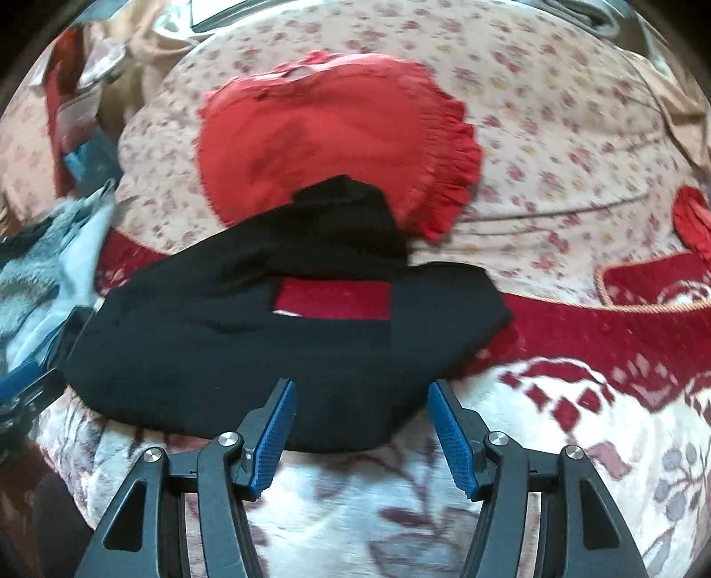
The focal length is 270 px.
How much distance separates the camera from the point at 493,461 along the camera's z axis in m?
0.067

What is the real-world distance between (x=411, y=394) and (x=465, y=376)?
57 mm

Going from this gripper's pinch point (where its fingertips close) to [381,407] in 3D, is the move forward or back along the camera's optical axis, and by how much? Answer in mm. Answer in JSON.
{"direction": "forward", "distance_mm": 24}

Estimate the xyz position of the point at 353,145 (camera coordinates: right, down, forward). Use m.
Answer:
(-0.005, -0.196, 0.276)

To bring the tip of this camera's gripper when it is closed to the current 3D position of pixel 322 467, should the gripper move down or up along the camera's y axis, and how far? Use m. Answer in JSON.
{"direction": "down", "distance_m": 0.062}

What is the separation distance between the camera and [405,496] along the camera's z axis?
5.40 inches

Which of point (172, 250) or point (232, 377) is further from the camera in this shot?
point (172, 250)

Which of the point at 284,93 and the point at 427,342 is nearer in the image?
the point at 427,342

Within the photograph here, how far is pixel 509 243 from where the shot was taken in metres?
0.367

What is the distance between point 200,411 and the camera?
168mm

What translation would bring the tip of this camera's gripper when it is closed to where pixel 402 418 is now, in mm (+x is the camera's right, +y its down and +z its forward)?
(26, 27, 27)

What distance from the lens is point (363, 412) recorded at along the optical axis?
0.497 feet

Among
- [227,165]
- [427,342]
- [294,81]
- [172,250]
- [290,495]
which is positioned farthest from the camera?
[172,250]

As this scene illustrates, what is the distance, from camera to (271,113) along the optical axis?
265 millimetres

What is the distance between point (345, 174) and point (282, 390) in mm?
276

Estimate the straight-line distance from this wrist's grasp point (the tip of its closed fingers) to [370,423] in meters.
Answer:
0.034

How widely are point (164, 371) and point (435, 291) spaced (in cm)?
24.6

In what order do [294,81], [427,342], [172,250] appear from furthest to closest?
[172,250], [294,81], [427,342]

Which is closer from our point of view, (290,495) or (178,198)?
(290,495)

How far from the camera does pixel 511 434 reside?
154 mm

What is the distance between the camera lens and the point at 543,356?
7.85 inches

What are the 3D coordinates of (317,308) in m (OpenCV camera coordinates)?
(-0.038, -0.004, 0.262)

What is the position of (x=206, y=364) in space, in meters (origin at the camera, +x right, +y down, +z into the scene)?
(-0.121, 0.041, 0.194)

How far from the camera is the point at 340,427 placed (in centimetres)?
14.9

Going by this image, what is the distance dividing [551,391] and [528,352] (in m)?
0.043

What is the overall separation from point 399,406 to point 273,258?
0.695ft

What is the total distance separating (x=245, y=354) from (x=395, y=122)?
290mm
